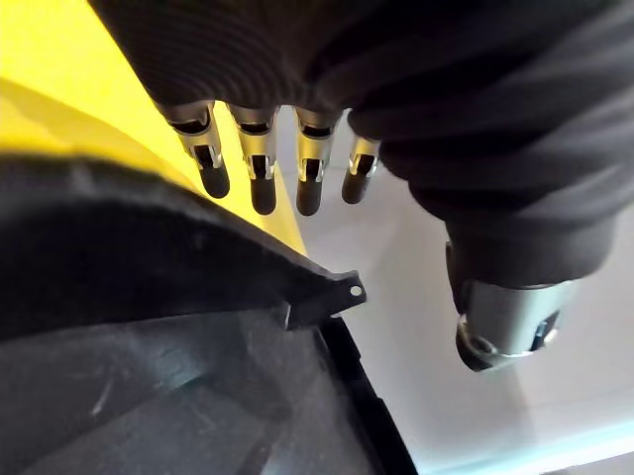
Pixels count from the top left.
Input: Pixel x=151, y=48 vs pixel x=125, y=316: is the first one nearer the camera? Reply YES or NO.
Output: YES
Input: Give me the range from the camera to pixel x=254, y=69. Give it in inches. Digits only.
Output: 2.7
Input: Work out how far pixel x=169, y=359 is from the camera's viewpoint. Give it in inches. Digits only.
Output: 5.3
